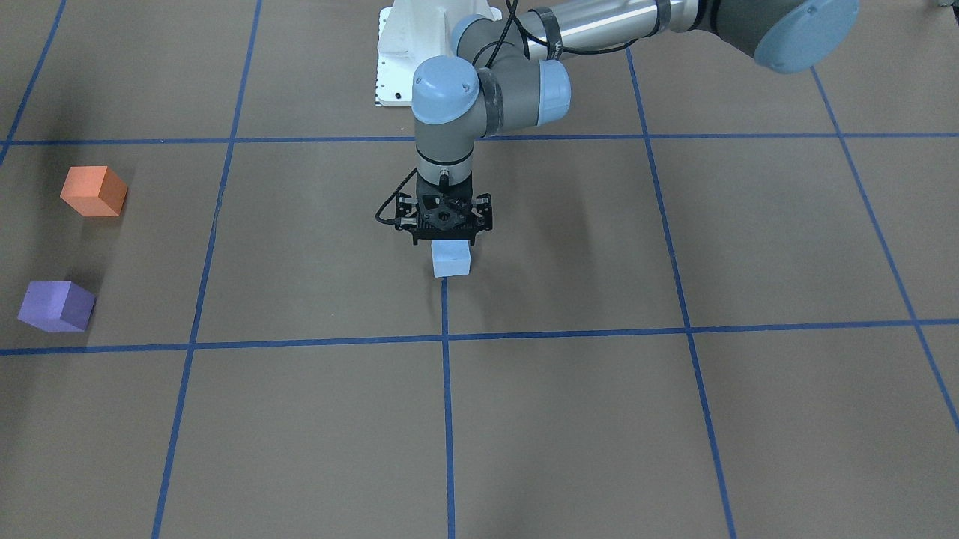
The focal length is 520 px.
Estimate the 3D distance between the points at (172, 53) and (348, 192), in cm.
51.0
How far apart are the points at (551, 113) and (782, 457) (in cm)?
61.9
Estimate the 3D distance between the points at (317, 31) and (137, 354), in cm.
72.7
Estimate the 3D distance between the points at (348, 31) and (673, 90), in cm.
69.8
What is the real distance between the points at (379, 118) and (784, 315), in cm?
81.7
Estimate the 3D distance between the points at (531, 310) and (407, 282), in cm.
21.4
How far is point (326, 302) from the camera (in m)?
0.849
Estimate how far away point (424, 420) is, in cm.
77.8
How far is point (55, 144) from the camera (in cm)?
94.7
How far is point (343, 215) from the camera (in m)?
0.919
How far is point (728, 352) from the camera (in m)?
0.846
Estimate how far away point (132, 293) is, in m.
0.840
